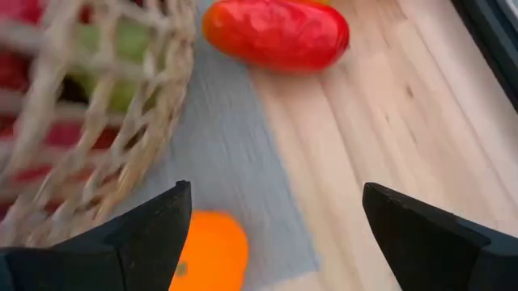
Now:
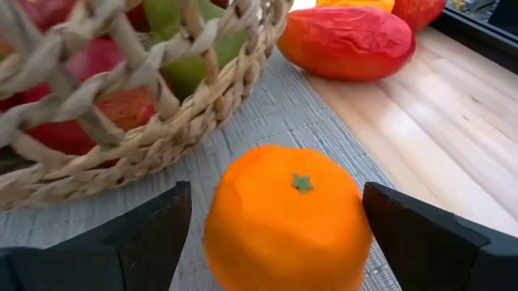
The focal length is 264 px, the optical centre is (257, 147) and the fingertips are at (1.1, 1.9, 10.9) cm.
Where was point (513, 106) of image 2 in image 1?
[446, 101]
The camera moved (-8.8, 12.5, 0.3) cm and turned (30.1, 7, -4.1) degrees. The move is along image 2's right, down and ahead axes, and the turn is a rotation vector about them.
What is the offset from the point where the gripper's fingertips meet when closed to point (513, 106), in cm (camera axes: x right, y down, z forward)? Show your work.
In image 1: (446, 101)
Lens distortion: small
Without the rotation = (446, 101) rotated by (-30.1, -7, 4.1) degrees = (408, 255)
Disparity in y = 255 - 106 = 149 px
Pixels from centre = 255 - 147 = 108 px
Depth = (focal length * move down - pixels from centre * move ahead) / disparity = (264 * 12.5 - 108 * 0.3) / 149 = (3300 - 32.4) / 149 = 3267.6 / 149 = 21.9 cm
Right of the camera ≈ 21.6 cm
Down from the camera ≈ -3.5 cm
From the fingertips = (right, down, depth) - fingertips = (21.6, -3.5, 21.9) - (1.1, 1.9, 10.9) = (20.5, -5.4, 11.0) cm
Would closing now pinch that exact spot? no
